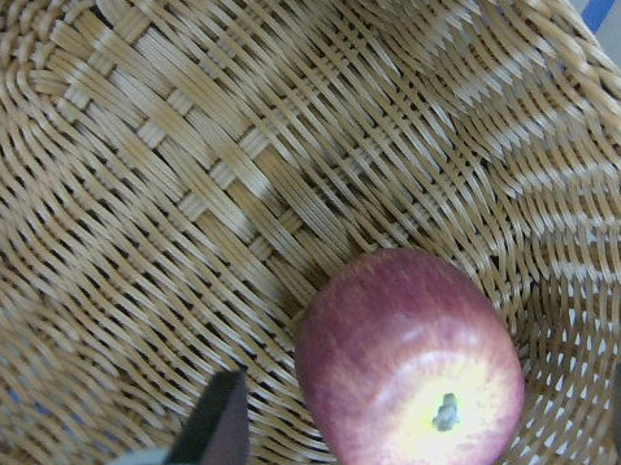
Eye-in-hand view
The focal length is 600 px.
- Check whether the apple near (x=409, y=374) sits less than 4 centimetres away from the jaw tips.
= Yes
